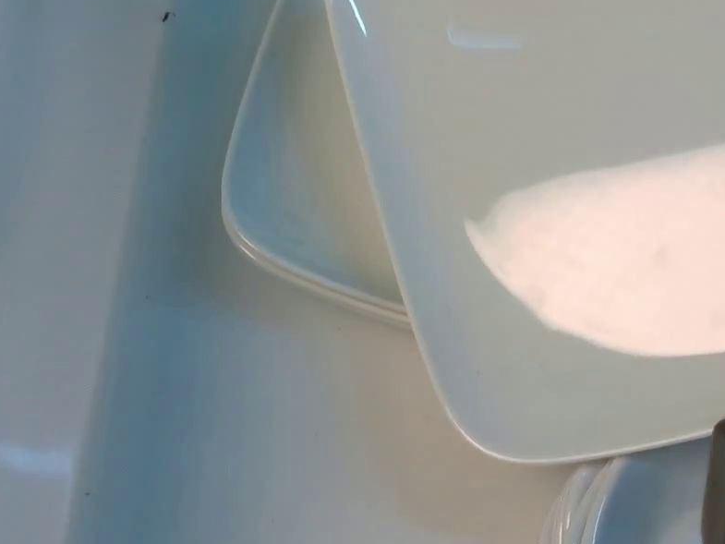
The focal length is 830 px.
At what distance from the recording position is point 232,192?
0.334m

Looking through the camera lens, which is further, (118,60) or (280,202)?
(118,60)

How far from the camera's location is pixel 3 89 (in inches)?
15.82

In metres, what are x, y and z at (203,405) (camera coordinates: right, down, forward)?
(-0.063, 0.054, 0.344)

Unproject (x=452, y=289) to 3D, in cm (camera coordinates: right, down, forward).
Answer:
(3.3, 0.7, 30.9)

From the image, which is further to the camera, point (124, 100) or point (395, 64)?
point (124, 100)

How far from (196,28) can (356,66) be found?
103 millimetres

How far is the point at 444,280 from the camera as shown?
0.312 metres

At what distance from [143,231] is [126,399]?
7.5 centimetres

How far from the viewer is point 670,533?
28.0cm

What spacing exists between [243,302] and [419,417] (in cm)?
9.0

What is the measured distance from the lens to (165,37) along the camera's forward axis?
1.372 feet

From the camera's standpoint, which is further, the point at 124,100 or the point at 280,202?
the point at 124,100

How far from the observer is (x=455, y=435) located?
0.338 m

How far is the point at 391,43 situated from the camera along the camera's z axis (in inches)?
14.07

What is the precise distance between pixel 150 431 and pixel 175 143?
0.438ft

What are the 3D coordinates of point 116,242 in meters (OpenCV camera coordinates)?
(-0.104, -0.013, 0.373)

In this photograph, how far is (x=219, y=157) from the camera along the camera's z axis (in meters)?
0.392

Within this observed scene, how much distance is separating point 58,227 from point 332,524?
0.172m

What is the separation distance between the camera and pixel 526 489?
0.329m

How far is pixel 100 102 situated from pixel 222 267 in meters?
0.101
